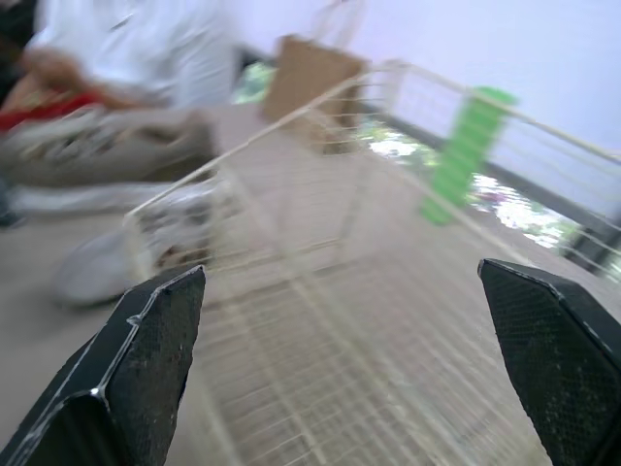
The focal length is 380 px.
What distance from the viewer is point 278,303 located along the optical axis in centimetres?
35.9

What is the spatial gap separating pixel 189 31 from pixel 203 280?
0.887 meters

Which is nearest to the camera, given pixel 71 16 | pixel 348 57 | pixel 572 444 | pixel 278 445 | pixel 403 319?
pixel 572 444

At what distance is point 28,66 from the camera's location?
29.67 inches

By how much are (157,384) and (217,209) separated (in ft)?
0.960

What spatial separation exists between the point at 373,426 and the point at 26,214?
400mm

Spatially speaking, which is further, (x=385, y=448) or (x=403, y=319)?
(x=403, y=319)

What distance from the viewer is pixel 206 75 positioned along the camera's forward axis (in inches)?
32.95

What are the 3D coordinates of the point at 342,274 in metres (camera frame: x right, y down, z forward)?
(0.036, 0.040, 0.403)

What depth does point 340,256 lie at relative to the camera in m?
0.423

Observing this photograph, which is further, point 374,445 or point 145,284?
point 374,445

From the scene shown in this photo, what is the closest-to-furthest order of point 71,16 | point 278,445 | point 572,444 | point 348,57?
point 572,444, point 278,445, point 348,57, point 71,16

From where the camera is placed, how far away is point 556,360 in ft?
0.229

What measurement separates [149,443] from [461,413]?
0.976 ft

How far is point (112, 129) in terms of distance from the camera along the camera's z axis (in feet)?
1.334

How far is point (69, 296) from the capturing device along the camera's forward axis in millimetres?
303

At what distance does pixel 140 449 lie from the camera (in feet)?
0.209

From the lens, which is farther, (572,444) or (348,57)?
(348,57)

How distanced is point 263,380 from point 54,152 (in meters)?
0.309

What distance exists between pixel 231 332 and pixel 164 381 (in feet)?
0.858

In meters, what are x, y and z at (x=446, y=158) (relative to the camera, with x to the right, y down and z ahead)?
(0.175, -0.098, 0.476)

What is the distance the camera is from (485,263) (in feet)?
0.325

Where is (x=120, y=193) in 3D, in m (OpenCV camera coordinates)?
(-0.201, -0.046, 0.406)
